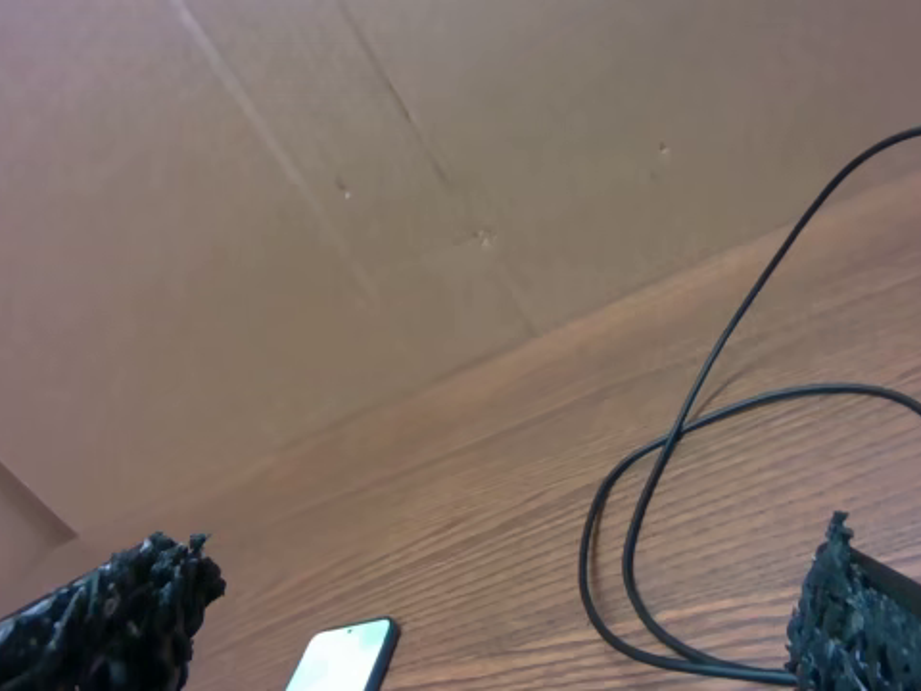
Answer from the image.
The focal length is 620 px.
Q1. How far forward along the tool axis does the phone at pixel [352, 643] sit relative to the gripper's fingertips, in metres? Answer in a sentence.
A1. Ignoring sideways offset, the phone at pixel [352, 643] is ahead of the fingertips along the gripper's axis by 0.20 m.

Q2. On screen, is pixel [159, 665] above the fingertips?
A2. No.

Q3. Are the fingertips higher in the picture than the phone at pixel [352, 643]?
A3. Yes.

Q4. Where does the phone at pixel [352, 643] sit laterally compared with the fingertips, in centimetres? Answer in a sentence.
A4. The lateral move that lines the hand up with the phone at pixel [352, 643] is 10 cm left.

